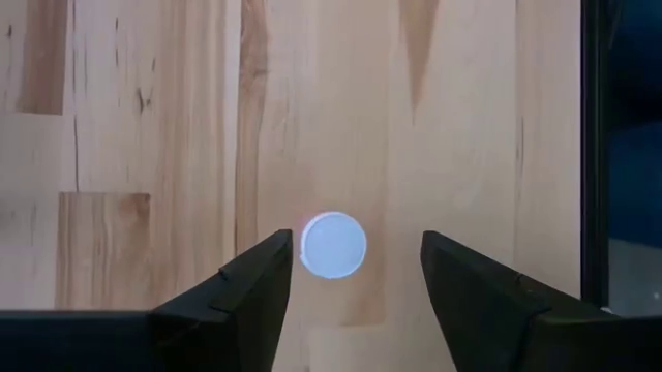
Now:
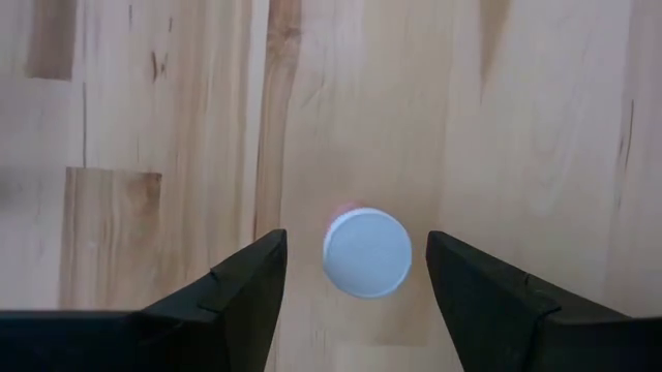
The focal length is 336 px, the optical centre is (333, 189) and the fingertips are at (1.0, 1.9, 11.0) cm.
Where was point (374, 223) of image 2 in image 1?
[338, 223]
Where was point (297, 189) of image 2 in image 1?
[270, 200]
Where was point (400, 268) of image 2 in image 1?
[358, 257]
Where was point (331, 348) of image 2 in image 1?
[305, 333]
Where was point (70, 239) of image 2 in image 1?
[65, 257]
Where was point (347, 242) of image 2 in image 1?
[319, 238]
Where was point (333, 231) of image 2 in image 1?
[307, 232]
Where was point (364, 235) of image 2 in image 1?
[330, 234]
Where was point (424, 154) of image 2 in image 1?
[372, 165]
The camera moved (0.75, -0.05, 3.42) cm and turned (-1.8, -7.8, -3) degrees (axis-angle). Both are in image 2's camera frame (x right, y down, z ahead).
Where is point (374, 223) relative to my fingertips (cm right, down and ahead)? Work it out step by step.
Match in image 1: (338, 223)
Lens distortion: small
With the camera's turn undone = (338, 223) rotated by (1.8, 7.8, 3) degrees = (383, 214)
Disparity in x = 383 - 374 = 9 px, too small to triangulate
Depth ~ 10.0 cm
Right of the camera = (x - centre x) * depth / focal length = (374 - 333) * 10.0 / 336 = 1.2 cm
Down from the camera = (y - centre y) * depth / focal length = (223 - 189) * 10.0 / 336 = 1.0 cm
From the fingertips = (right, down, depth) - fingertips = (1.2, 1.0, 10.0) - (1.0, 1.9, 11.0) = (0.2, -0.9, -1.0) cm
Would the fingertips close on that exact spot? maybe
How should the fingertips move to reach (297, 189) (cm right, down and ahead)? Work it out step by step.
Match in image 1: (270, 200)
Lens distortion: small
With the camera's turn undone = (270, 200) rotated by (1.8, 7.8, 3) degrees = (316, 187)
Disparity in x = 316 - 297 = 19 px
Pixels from centre = 316 - 333 = -17 px
Depth = (focal length * move right - pixels from centre * move ahead) / disparity = (336 * 0.75 - (-17) * 3.42) / 19 = (252 - (-58.14)) / 19 = 310.14 / 19 = 16.3 cm
Right of the camera = (x - centre x) * depth / focal length = (297 - 333) * 16.3 / 336 = -1.7 cm
Down from the camera = (y - centre y) * depth / focal length = (189 - 189) * 16.3 / 336 = 0.0 cm
From the fingertips = (right, down, depth) - fingertips = (-1.7, 0.0, 16.3) - (1.0, 1.9, 11.0) = (-2.7, -1.9, 5.3) cm
Would the fingertips close on that exact spot? no
